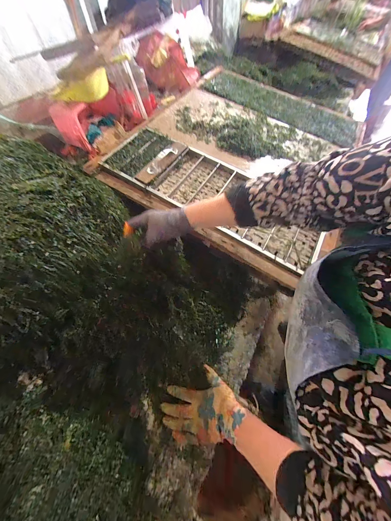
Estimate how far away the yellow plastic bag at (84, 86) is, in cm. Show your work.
Edge pixels: (53, 99), (107, 78)
Physical size: about 22.0 cm
Apparent size = sqrt((107 - 53)^2 + (99 - 78)^2) = 58 px
Focal length: about 210 px
Depth = focal length * physical size / apparent size = 210 * 22.0 / 58 = 79.7 cm
